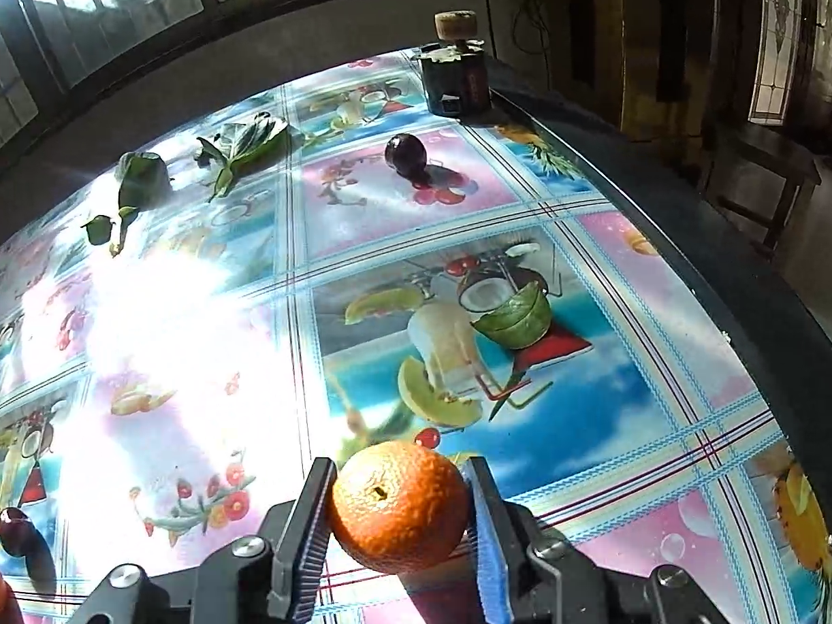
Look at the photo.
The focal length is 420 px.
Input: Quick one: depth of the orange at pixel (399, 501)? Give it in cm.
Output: 9.7
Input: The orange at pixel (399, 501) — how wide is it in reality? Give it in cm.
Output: 3.5
